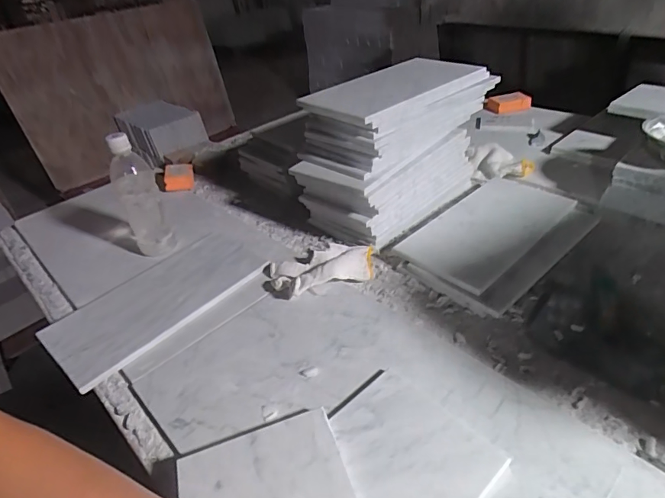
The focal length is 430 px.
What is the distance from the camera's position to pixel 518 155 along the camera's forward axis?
0.973 m

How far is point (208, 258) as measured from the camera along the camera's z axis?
28.99 inches

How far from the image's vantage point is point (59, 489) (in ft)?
1.026

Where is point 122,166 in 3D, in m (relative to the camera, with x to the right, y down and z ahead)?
(-0.342, -0.134, 0.706)

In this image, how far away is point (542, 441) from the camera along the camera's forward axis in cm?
42.7

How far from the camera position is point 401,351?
0.530 meters

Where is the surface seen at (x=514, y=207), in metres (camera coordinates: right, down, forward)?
(0.313, -0.073, 0.746)

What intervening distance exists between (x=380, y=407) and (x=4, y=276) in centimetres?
180.9

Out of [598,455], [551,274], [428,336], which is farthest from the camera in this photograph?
[551,274]

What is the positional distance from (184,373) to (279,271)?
0.209 metres

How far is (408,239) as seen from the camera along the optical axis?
27.26 inches

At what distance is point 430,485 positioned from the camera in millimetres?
393

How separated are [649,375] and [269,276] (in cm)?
50.5

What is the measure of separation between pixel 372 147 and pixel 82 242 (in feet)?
1.956

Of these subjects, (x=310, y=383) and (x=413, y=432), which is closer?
(x=413, y=432)

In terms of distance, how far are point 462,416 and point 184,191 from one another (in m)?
0.768

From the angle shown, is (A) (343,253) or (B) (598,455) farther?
(A) (343,253)

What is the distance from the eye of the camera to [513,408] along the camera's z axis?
46.1 centimetres

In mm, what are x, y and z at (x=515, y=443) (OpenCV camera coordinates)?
(180, 192, 426)

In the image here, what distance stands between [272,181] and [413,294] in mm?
421

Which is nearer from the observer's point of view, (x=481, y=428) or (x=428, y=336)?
(x=481, y=428)

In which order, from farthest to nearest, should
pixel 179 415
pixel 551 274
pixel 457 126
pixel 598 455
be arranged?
pixel 457 126
pixel 551 274
pixel 179 415
pixel 598 455

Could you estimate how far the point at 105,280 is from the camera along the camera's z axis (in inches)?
28.68
